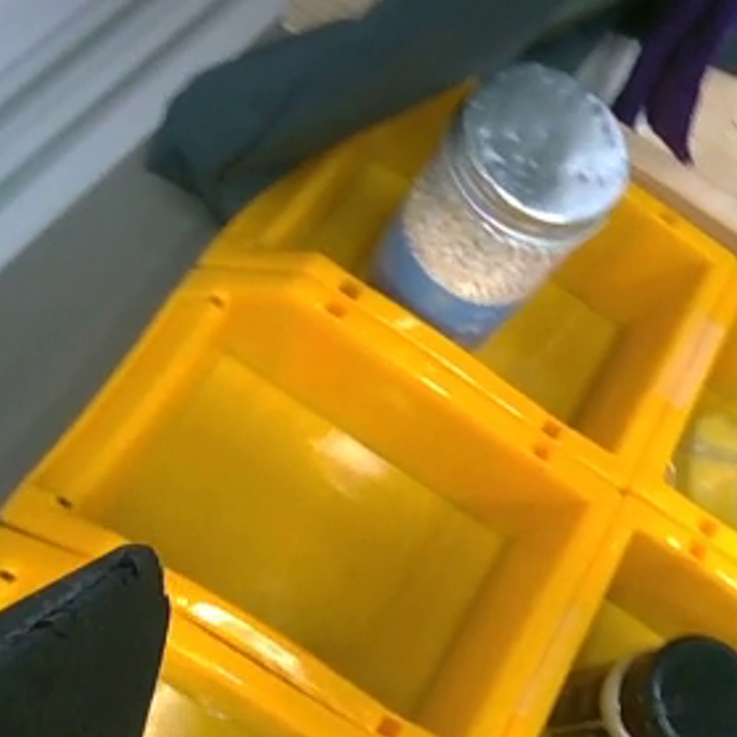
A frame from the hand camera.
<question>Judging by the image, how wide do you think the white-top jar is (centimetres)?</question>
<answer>5.2 cm</answer>
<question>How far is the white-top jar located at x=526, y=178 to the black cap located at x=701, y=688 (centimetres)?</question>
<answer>17.0 cm</answer>
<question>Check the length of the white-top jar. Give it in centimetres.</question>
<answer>9.7 cm</answer>
